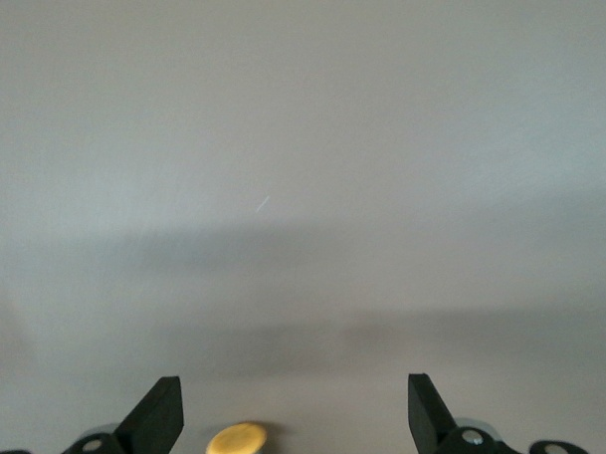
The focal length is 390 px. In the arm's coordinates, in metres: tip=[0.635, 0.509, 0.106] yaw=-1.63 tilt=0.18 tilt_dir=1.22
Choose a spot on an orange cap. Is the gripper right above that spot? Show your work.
Orange cap: at (236, 444)
Spot straight below the gripper: (330, 317)
Offset right in the picture ≈ -0.065 m
Offset up in the picture ≈ -0.089 m
Picture right, in the arm's axes = (cos(yaw), sin(yaw)) = (cos(-1.63), sin(-1.63)) = (-0.059, -0.998)
Picture up, in the arm's axes = (-sin(yaw), cos(yaw)) = (0.998, -0.059)
Move = offset right × picture right + offset up × picture up = -0.065 × (-0.059, -0.998) + (-0.089) × (0.998, -0.059) = (-0.085, 0.070) m
New position = tip + move = (0.635, 0.509) + (-0.085, 0.070) = (0.550, 0.579) m
Length of the move = √((-0.085)² + 0.070²) = 0.110 m
Lined up (within 0.02 m)? 0.110 ≥ 0.02, so no
